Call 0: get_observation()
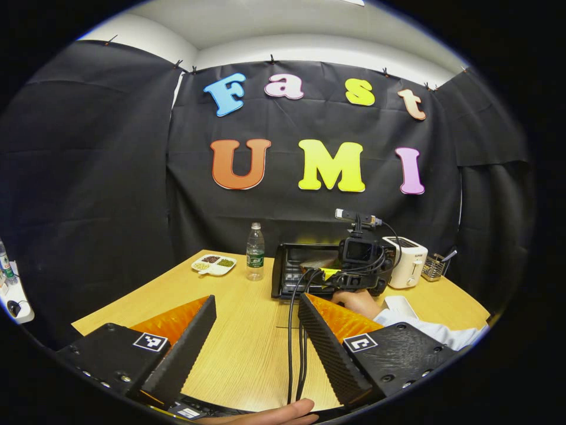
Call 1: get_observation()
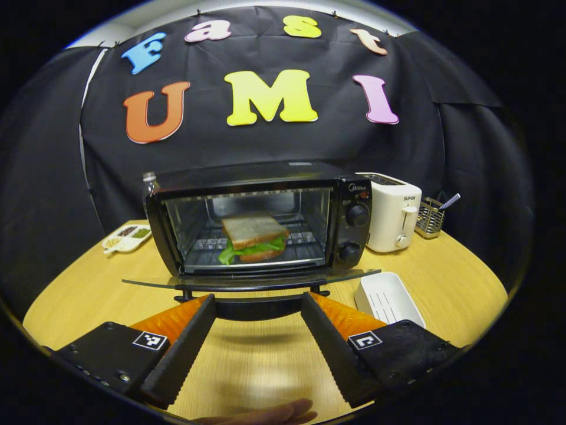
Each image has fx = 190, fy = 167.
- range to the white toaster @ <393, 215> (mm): 335
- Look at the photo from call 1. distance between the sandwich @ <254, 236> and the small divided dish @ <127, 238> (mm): 431
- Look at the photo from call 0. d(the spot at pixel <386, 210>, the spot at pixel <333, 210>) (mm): 292
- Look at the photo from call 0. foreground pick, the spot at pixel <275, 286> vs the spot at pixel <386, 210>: spot at pixel <275, 286>
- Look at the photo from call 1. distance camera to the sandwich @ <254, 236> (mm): 310
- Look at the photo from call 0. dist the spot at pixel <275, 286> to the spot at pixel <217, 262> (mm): 307
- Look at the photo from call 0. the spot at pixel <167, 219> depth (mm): 888
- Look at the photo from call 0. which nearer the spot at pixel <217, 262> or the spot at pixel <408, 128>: spot at pixel <217, 262>
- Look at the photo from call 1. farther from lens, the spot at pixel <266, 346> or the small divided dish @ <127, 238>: small divided dish @ <127, 238>
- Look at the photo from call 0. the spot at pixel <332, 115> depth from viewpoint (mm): 926
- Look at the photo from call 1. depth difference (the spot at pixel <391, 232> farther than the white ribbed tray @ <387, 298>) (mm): 104
